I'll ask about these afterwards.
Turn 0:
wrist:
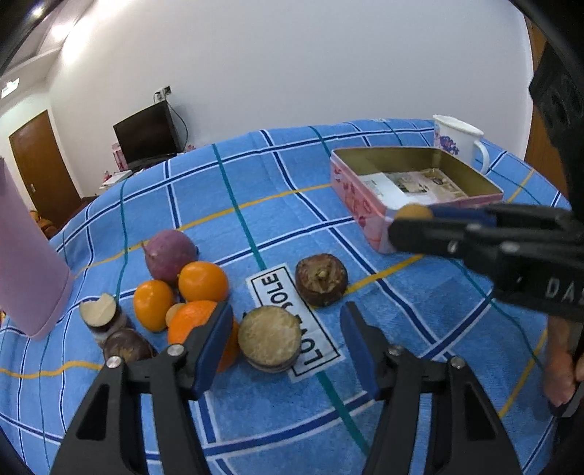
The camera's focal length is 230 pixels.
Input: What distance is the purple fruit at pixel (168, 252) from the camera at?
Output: 0.163 metres
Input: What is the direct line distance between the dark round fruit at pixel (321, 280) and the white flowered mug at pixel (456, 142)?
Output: 0.324 metres
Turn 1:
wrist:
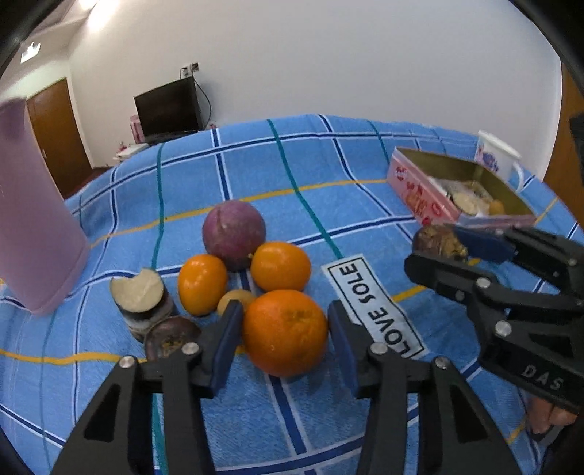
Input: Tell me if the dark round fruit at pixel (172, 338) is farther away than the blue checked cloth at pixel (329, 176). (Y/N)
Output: N
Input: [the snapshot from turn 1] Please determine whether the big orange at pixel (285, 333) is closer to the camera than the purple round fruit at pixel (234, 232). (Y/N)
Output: Y
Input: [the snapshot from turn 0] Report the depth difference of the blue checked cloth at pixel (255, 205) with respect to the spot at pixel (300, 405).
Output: 0.159 metres
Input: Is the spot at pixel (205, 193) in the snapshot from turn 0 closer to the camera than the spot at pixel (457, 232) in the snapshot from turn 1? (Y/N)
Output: N
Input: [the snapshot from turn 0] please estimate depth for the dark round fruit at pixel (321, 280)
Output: 0.154 metres
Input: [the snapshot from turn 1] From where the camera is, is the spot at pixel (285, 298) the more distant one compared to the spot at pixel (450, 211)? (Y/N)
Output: N
